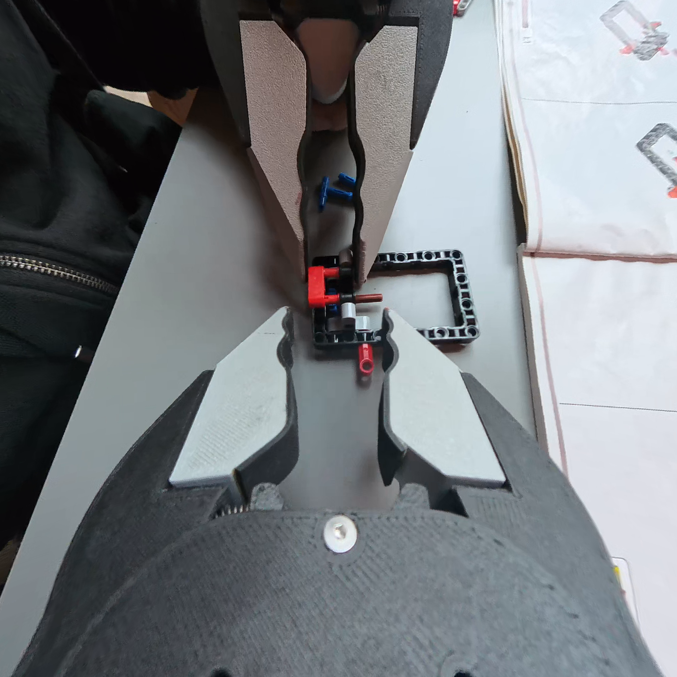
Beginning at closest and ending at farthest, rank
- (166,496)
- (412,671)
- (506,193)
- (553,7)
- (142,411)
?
(412,671) → (166,496) → (142,411) → (506,193) → (553,7)

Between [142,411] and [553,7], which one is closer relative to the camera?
[142,411]

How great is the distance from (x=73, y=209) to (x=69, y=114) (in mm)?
76

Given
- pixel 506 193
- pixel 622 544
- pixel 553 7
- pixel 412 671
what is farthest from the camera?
pixel 553 7

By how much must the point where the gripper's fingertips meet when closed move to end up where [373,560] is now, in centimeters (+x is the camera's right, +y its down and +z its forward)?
(0.6, 5.0, -10.6)

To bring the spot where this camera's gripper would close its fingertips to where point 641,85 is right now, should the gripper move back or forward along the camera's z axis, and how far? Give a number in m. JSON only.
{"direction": "forward", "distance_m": 0.047}

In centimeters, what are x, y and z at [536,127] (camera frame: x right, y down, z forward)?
(13.3, -14.2, 19.1)

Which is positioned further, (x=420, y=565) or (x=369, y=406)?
(x=369, y=406)

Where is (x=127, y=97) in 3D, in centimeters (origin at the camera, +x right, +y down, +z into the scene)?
(-46.3, -52.9, 62.4)

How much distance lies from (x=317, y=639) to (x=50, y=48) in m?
0.334

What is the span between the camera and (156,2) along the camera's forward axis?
198 millimetres

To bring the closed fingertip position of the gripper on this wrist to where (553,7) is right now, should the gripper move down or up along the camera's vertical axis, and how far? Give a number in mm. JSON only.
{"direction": "up", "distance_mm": 256}

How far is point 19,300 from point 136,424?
87 mm

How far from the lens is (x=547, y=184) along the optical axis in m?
0.170

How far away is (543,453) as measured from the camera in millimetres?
68

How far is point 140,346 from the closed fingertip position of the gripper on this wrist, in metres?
0.119

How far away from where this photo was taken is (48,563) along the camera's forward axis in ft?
0.447

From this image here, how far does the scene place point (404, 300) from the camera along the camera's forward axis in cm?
16.7

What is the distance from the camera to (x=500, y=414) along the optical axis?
79 mm

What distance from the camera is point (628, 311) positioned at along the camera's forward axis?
0.496ft

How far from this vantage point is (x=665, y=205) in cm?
16.3

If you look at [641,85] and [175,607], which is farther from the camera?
[641,85]

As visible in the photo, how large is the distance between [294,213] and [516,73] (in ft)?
0.731

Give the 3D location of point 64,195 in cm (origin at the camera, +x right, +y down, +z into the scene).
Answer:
(-17.7, -9.2, 18.3)

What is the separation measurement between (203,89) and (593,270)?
31.4 cm

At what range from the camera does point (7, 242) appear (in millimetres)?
148

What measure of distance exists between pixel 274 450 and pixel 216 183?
20.5 cm
